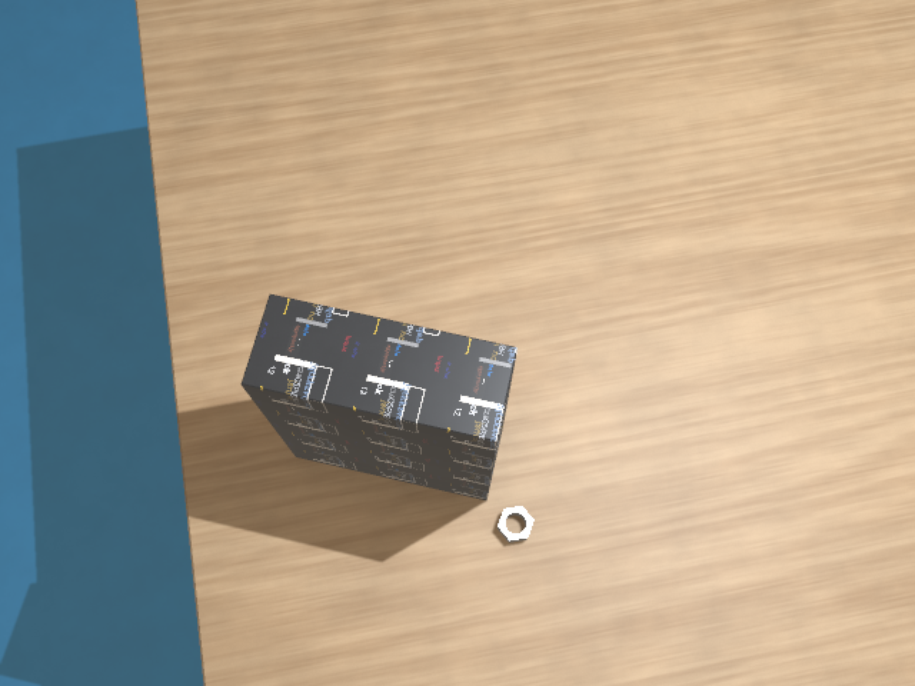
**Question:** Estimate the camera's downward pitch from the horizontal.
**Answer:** 71°

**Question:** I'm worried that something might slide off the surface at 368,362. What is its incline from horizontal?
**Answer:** 0°

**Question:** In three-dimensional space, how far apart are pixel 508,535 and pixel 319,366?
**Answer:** 248 millimetres

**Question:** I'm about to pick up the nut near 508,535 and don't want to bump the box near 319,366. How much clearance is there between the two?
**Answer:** 16 millimetres

